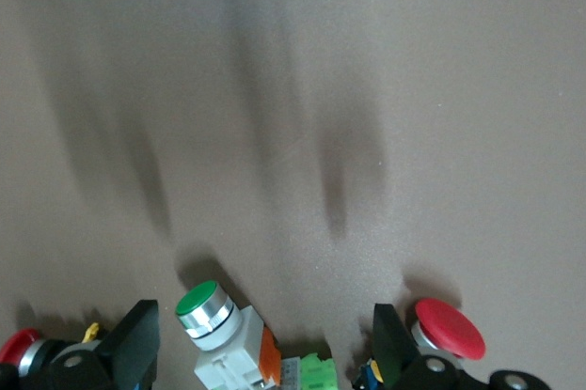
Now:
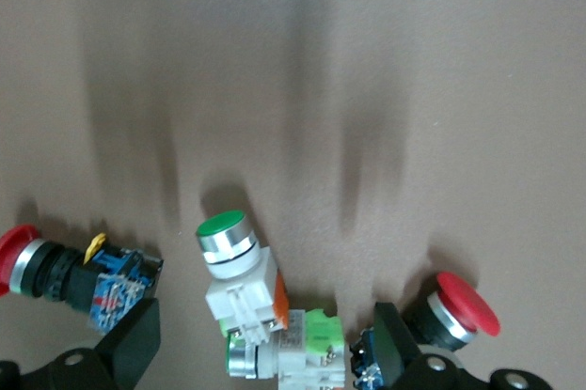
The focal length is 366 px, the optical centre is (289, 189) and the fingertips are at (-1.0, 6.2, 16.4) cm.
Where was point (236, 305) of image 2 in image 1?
[224, 374]
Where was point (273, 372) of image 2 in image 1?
out of view
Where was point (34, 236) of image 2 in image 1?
[35, 337]
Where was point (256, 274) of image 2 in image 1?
[237, 341]
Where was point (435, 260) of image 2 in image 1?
[414, 288]
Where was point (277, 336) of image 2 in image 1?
out of view
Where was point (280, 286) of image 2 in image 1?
[268, 340]
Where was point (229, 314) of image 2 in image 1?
[219, 383]
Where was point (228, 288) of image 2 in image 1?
[213, 360]
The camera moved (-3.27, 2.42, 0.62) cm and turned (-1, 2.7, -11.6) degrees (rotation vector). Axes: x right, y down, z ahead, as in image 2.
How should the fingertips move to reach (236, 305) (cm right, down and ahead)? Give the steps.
Same point in image 1: (224, 374)
Lens distortion: small
With the camera's turn undone = (224, 374) rotated by (1, -2.7, 11.6) degrees = (171, 350)
Parallax in x = 171 - 236 = -65 px
Pixels from centre = 171 - 289 = -118 px
Depth = (focal length * move right - pixels from centre * move ahead) / parallax = (366 * (-3.27) - (-118) * 0.62) / (-65) = (-1196.82 - (-73.16)) / (-65) = -1123.66 / (-65) = 17.3 cm
Right of the camera = (x - centre x) * depth / focal length = (236 - 289) * 17.3 / 366 = -2.5 cm
Down from the camera = (y - centre y) * depth / focal length = (305 - 189) * 17.3 / 366 = 5.5 cm
Offset = (right, down, depth) - fingertips = (-2.5, 5.5, 17.3) - (-1.0, 6.2, 16.4) = (-1.5, -0.7, 0.9) cm
Between the fingers? maybe
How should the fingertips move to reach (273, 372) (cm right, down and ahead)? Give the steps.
Same point in image 1: out of view, so can't triangulate
Estimated depth ≈ 18.6 cm
Right of the camera = (x - centre x) * depth / focal length = (273 - 289) * 18.6 / 366 = -0.8 cm
Down from the camera = (y - centre y) * depth / focal length = (372 - 189) * 18.6 / 366 = 9.3 cm
Offset = (right, down, depth) - fingertips = (-0.8, 9.3, 18.6) - (-1.0, 6.2, 16.4) = (0.2, 3.1, 2.2) cm
Between the fingers? no
